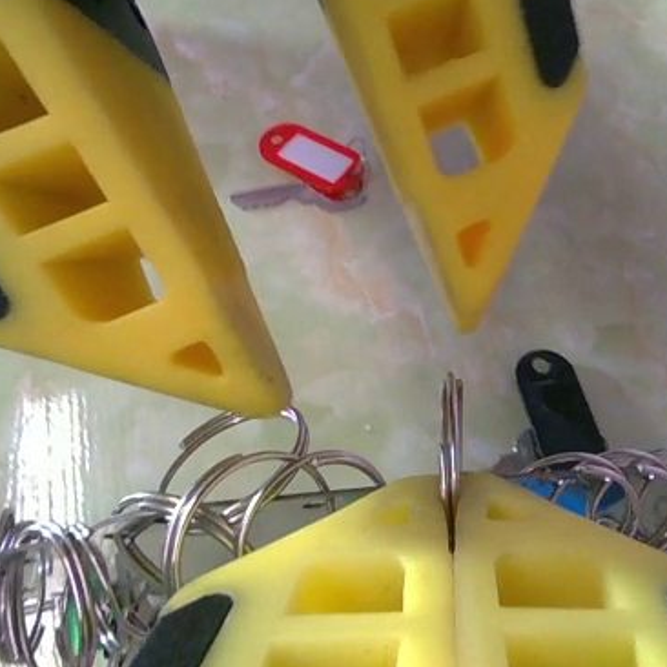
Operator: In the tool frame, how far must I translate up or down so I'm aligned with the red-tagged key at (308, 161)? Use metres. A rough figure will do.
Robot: Move the gripper 0.02 metres down.
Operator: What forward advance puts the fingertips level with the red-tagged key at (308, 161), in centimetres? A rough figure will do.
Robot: Roughly 21 centimetres ahead of the tips.
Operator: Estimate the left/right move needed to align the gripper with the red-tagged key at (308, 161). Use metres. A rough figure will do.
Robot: I'd say 0.05 metres left.
